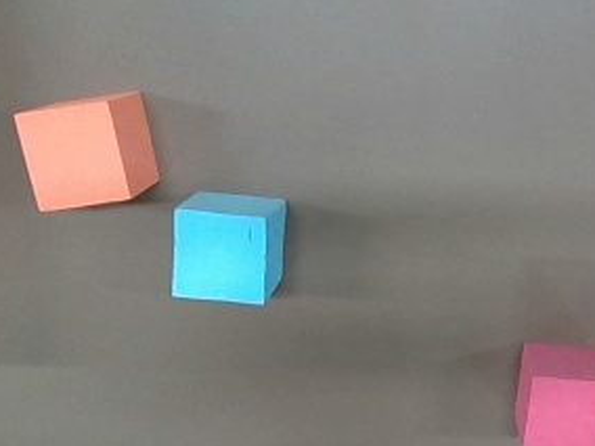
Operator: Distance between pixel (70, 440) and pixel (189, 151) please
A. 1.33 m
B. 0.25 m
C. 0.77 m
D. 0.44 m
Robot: B. 0.25 m
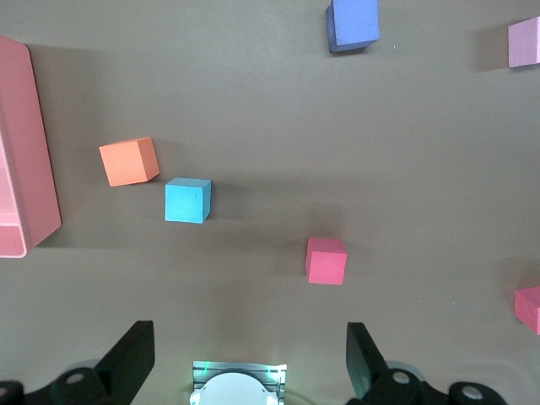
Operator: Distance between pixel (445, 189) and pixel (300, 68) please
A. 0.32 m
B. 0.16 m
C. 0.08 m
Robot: A. 0.32 m
